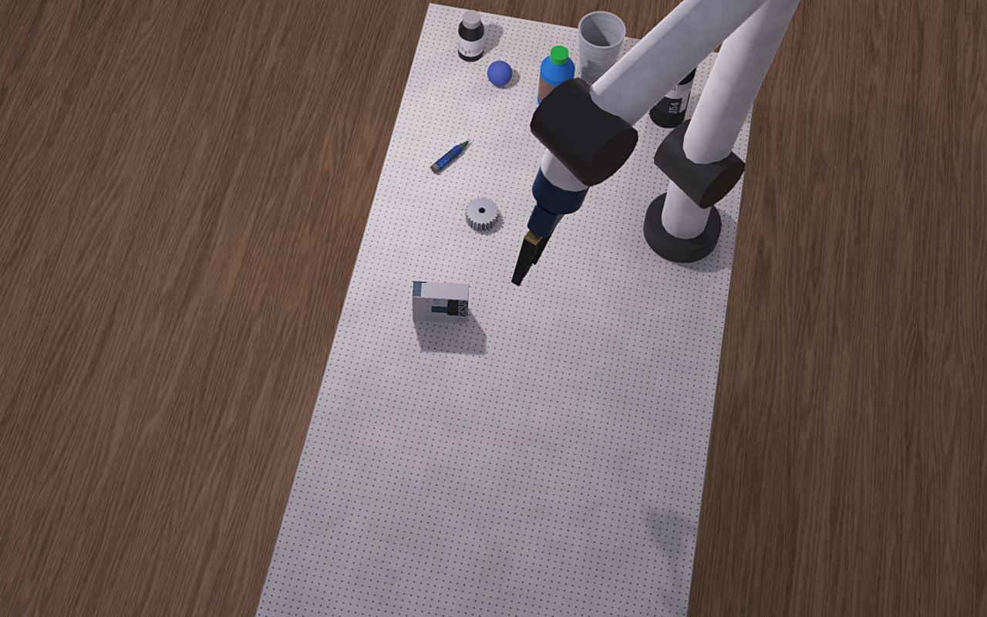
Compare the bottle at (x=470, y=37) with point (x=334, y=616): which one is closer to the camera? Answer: Point (x=334, y=616).
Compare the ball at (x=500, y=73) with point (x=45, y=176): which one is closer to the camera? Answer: The ball at (x=500, y=73).
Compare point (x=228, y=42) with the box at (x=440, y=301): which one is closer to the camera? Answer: The box at (x=440, y=301).
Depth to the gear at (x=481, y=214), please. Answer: 2.30 meters.
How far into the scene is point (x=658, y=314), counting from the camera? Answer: 2.24 meters.
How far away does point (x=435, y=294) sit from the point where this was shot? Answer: 2.16 meters.
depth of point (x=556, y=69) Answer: 2.34 meters.
